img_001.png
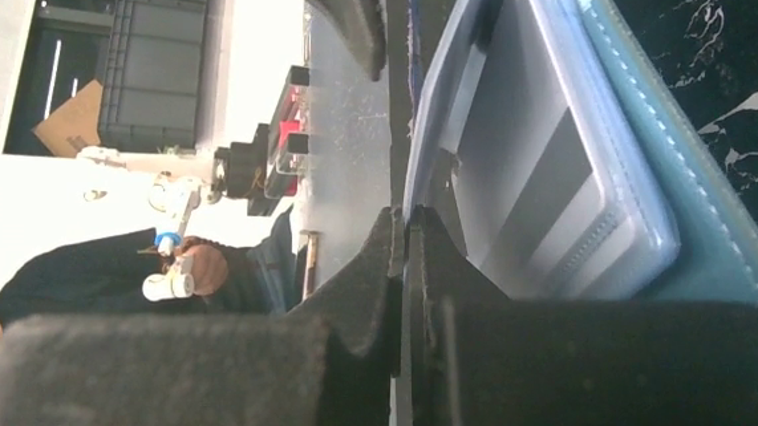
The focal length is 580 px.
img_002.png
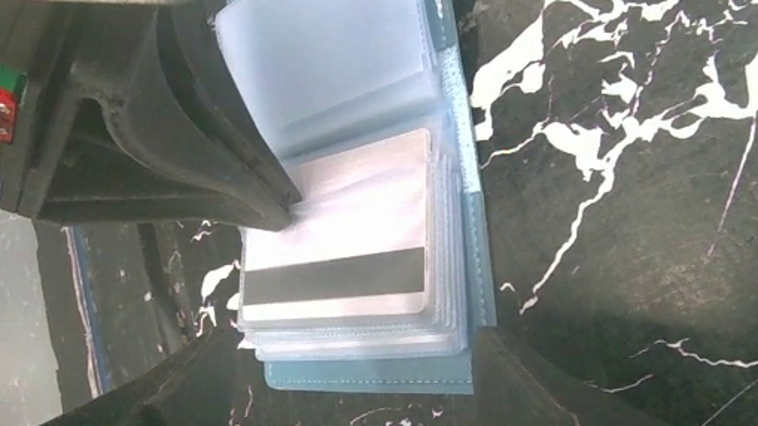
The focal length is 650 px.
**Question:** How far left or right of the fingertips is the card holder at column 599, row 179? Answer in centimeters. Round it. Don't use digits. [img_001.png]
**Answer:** right three centimetres

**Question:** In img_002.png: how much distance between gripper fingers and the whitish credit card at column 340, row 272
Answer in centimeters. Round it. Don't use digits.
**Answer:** six centimetres

